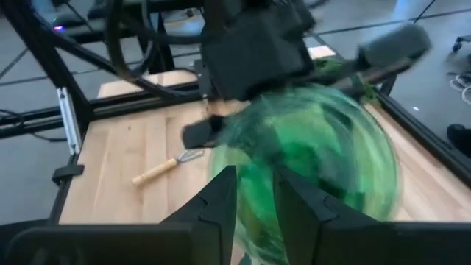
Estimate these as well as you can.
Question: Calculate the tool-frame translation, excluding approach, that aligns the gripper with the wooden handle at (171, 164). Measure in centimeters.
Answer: left 14.0 and down 17.4

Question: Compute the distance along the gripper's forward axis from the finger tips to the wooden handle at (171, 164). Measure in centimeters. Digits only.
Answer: 33.9

